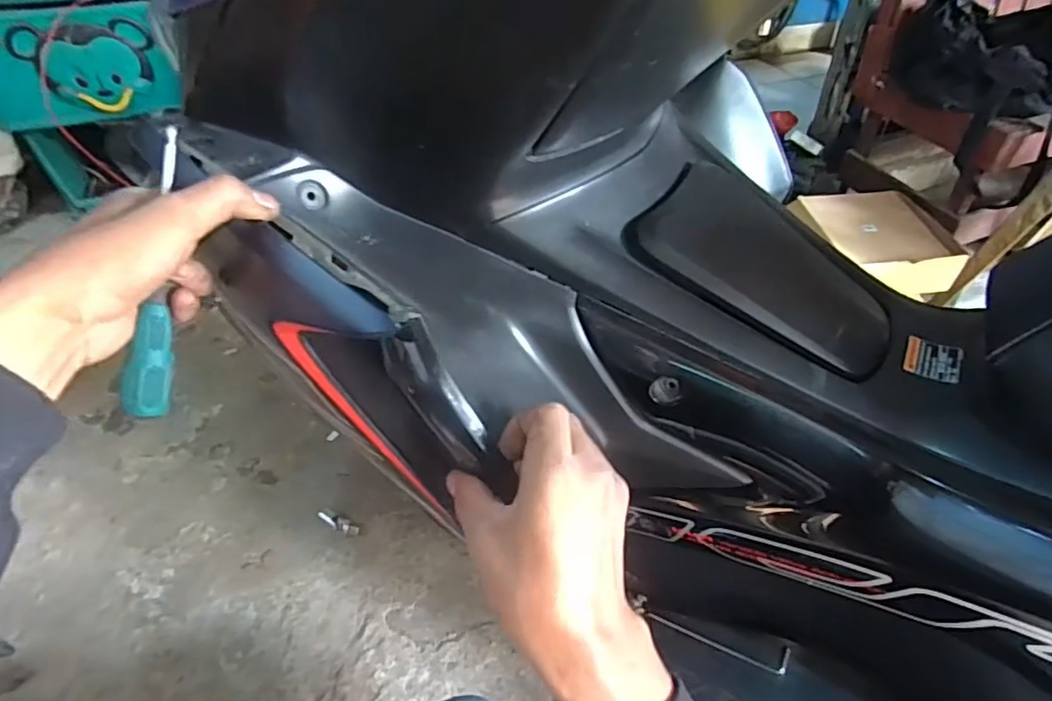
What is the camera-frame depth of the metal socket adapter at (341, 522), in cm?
92.3
